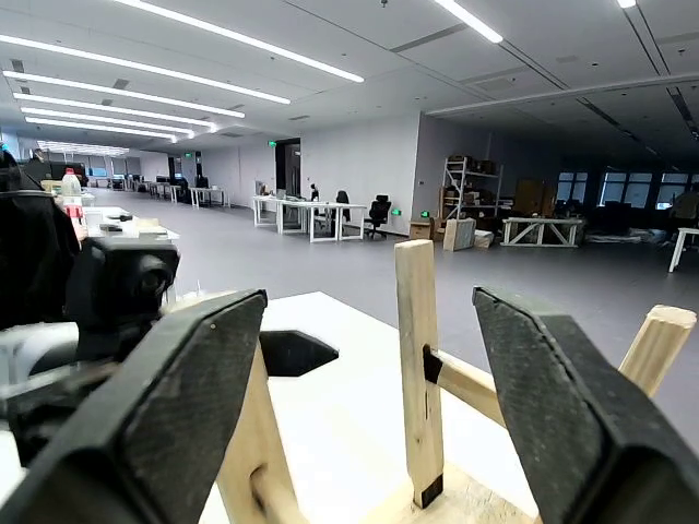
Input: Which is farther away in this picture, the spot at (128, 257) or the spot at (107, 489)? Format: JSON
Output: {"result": "spot at (128, 257)"}
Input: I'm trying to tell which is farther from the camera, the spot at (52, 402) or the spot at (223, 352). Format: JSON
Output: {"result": "spot at (52, 402)"}
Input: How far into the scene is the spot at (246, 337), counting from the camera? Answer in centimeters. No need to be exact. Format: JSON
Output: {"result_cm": 9}
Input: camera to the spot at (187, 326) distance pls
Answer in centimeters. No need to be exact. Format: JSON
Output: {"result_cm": 7}
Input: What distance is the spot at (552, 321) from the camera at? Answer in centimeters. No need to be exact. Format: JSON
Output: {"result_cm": 7}
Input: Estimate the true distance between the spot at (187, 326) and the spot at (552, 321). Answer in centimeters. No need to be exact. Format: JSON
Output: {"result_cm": 8}
